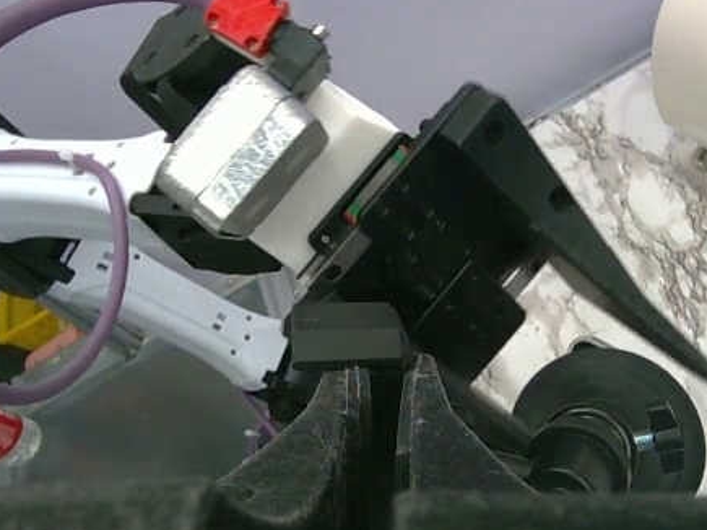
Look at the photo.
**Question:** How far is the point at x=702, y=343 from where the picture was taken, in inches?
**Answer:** approx. 22.4in

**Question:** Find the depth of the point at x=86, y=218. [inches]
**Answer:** approx. 15.3in

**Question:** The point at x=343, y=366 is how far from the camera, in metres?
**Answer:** approx. 0.131m

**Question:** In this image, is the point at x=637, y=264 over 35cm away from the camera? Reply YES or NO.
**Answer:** YES

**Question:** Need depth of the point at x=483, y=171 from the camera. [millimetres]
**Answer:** approx. 197mm

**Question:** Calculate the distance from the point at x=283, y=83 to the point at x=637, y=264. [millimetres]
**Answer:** approx. 565mm

